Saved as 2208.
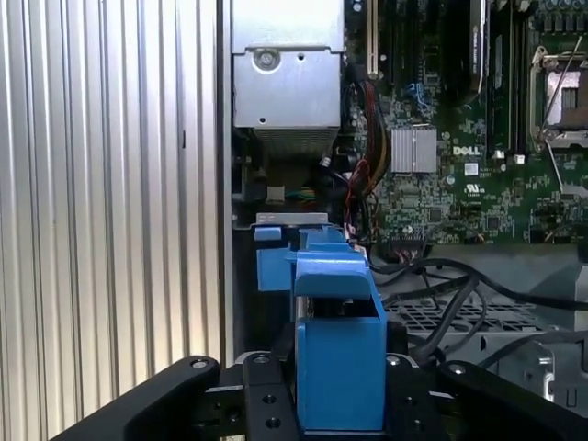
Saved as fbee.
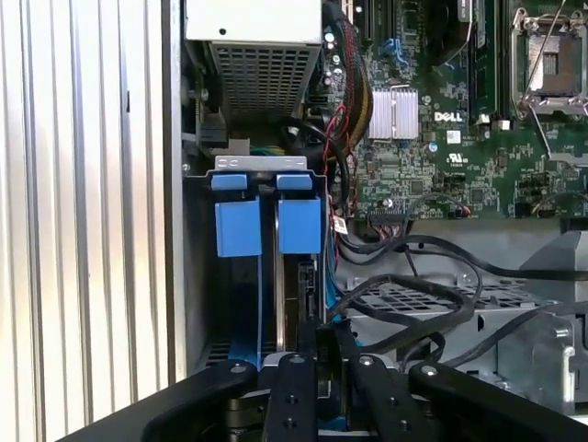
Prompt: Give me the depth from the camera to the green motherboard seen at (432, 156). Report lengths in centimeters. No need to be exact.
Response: 33 centimeters.

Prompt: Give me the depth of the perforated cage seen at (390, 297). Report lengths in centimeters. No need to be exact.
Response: 29 centimeters.

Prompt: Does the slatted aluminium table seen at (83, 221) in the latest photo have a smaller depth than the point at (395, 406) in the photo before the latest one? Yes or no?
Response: No.

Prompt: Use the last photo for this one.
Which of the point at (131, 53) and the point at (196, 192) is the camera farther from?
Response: The point at (131, 53).

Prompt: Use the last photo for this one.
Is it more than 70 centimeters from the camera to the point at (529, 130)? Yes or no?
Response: No.

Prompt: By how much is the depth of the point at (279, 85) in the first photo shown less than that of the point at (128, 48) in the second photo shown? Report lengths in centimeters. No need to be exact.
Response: 10 centimeters.

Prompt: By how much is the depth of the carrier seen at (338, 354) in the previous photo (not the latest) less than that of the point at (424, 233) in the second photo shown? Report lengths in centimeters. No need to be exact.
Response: 24 centimeters.

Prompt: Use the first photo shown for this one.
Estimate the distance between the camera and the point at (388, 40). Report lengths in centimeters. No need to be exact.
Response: 35 centimeters.

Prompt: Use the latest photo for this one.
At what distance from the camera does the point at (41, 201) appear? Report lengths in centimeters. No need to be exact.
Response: 31 centimeters.

